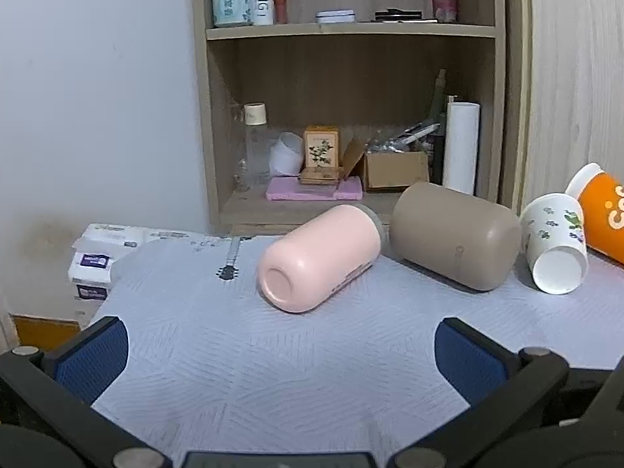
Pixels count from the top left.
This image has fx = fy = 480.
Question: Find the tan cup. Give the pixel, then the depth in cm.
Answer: (456, 236), 37.6 centimetres

